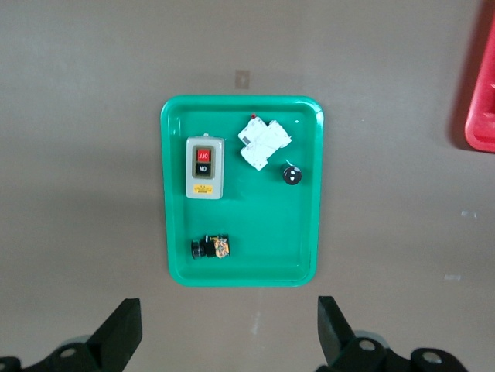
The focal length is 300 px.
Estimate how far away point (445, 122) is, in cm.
51.2
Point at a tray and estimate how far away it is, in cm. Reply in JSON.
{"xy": [268, 217], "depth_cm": 54.5}
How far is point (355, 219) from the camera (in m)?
0.548
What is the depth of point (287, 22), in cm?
47.7
